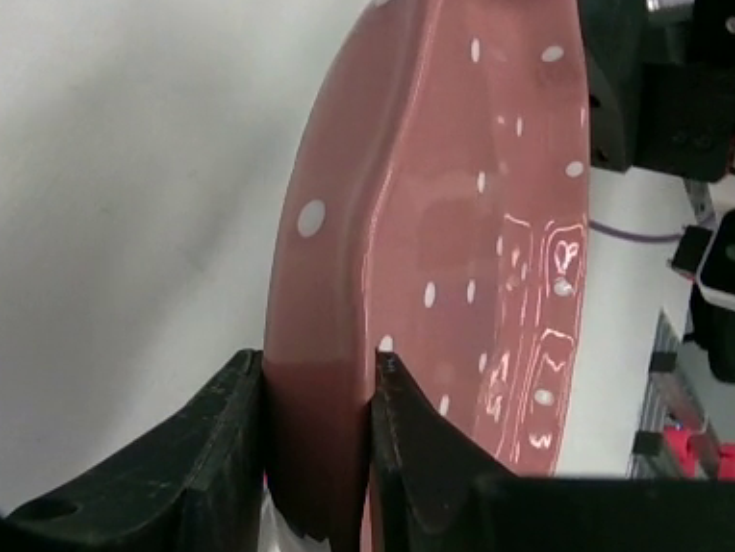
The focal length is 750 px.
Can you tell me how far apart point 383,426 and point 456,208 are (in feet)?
0.39

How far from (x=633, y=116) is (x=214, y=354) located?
0.23 m

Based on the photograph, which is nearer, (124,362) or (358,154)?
(358,154)

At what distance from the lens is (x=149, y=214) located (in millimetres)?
358

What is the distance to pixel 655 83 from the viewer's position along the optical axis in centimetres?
32.6

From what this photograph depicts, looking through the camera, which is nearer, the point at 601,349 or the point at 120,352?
the point at 120,352

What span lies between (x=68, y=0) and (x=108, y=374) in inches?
6.57

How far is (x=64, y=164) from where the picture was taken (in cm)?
32.3

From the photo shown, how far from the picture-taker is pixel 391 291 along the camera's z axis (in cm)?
18.7

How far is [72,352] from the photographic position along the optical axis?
32.2 centimetres

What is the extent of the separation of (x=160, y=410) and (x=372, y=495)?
10.33 inches

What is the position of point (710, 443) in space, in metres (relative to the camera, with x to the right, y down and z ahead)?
(0.495, 0.242, 1.090)

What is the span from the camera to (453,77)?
7.71 inches

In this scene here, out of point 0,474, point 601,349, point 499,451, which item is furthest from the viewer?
point 601,349

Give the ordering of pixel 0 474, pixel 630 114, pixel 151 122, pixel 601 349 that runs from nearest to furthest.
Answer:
pixel 0 474 < pixel 630 114 < pixel 151 122 < pixel 601 349

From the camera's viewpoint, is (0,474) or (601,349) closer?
(0,474)

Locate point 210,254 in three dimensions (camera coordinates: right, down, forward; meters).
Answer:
(-0.081, -0.011, 0.387)

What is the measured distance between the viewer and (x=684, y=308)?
109.2 cm

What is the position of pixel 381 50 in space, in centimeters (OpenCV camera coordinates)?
(0.3, -4.2, 14.0)

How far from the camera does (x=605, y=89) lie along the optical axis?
301 millimetres

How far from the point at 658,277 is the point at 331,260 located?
3.164 feet

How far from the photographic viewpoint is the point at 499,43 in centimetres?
21.8

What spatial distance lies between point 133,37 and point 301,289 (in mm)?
276
